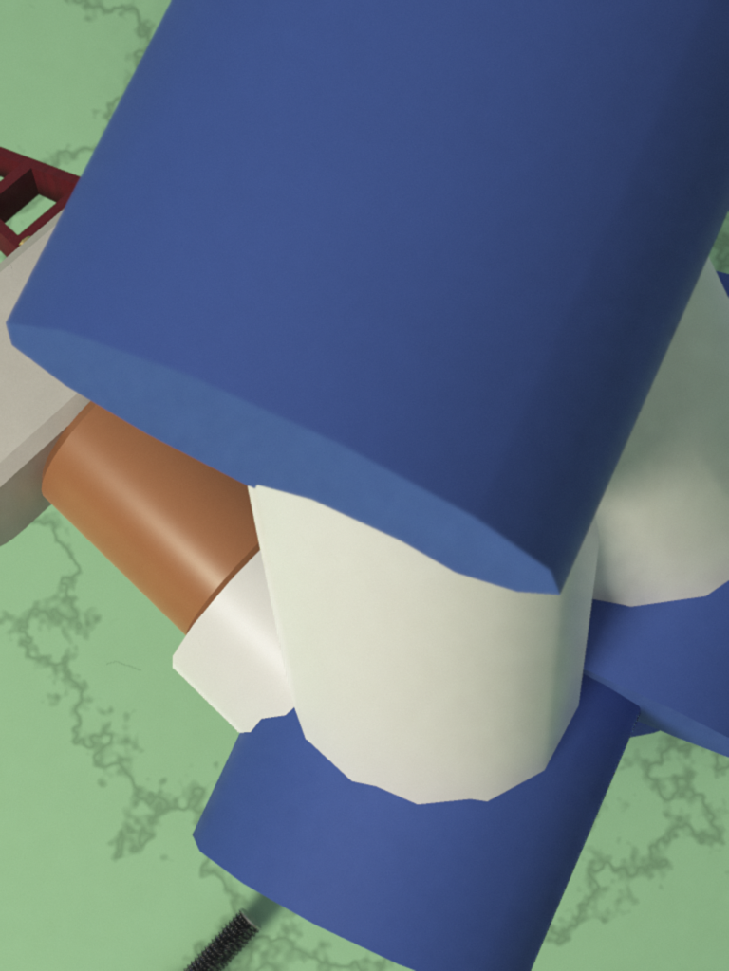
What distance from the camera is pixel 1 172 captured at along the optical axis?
450mm

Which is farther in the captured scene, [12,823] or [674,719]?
[12,823]

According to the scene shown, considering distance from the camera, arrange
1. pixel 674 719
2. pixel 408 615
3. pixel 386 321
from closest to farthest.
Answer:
pixel 386 321 → pixel 408 615 → pixel 674 719

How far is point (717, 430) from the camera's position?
0.983 ft

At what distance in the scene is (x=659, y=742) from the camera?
1.851 ft

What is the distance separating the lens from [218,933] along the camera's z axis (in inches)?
21.29

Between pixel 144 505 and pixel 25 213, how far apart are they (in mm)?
255

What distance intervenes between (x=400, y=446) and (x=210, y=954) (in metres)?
0.40

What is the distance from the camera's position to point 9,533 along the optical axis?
1.418 feet

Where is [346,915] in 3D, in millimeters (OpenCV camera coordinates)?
(-4, 109, 353)

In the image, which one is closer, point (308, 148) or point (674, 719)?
point (308, 148)

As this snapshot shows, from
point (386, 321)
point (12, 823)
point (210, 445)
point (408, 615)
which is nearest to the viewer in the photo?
point (386, 321)

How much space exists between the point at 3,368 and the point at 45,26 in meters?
0.28

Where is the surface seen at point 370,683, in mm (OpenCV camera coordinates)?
(1, 45, 316)

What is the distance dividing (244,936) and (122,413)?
328 millimetres

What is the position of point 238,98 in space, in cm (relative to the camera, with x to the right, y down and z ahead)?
(-1.8, -5.7, 20.4)

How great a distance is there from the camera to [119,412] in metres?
0.27

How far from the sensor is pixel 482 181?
0.647ft

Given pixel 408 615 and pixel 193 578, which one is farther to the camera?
pixel 193 578

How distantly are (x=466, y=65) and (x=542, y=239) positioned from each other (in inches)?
1.06

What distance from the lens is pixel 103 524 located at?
1.318 ft

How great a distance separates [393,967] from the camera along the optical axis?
55.1 cm

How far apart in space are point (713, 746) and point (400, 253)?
262 millimetres
